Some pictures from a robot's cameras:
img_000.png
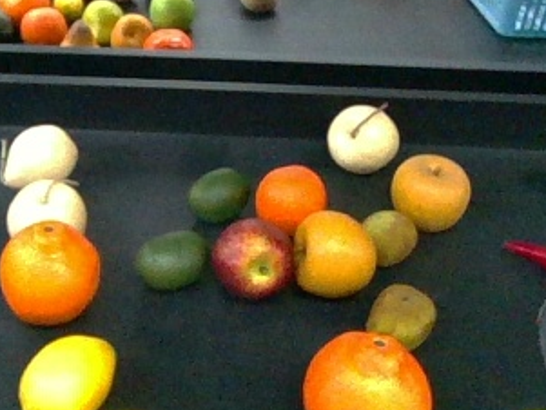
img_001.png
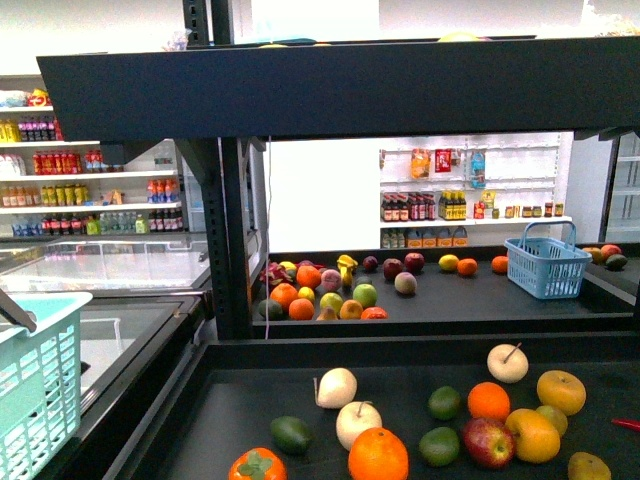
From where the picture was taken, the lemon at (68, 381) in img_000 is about 0.596 m away.
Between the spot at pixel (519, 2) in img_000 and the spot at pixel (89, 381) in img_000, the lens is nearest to the spot at pixel (89, 381) in img_000.
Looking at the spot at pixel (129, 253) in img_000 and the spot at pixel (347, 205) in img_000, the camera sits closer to the spot at pixel (129, 253) in img_000.
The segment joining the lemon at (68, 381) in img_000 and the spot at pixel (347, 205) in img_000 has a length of 0.427 m.
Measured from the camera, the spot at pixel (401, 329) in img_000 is 0.691 m away.
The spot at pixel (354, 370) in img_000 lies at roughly 0.591 m from the camera.
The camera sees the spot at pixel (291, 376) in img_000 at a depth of 0.655 m.
